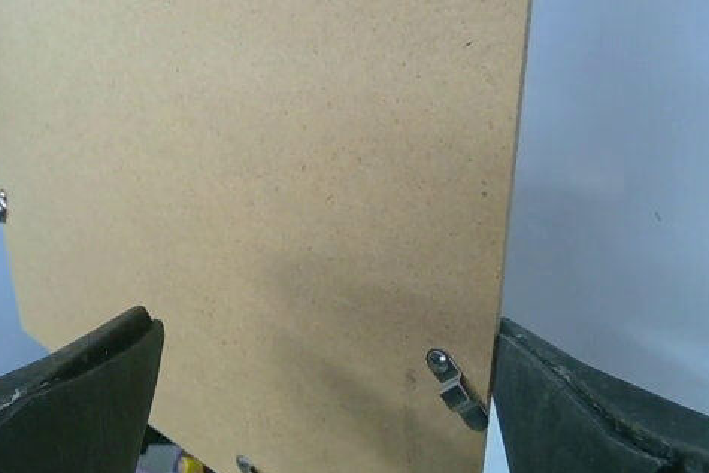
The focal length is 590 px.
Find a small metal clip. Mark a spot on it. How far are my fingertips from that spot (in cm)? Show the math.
Where the fingertips would meet: pixel (319, 331), depth ~ 14.9 cm
Small metal clip: pixel (455, 387), depth ~ 13.9 cm
Forward = object depth - fingertip depth = 13.9 - 14.9 = -1.0 cm
Right of the fingertips ~ 3.3 cm
Down from the fingertips ~ 1.2 cm
Total distance = sqrt(forward**2 + right**2 + down**2) = sqrt((-1.0)**2 + 3.3**2 + 1.2**2) = 3.7 cm
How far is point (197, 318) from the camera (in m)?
0.213
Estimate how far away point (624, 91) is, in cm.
31.1
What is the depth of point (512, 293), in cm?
35.1
